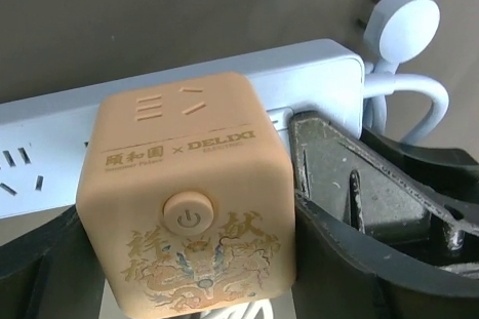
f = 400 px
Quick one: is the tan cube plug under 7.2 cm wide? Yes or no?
yes
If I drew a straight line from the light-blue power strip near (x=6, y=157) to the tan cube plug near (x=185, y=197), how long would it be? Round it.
approx. 10 cm
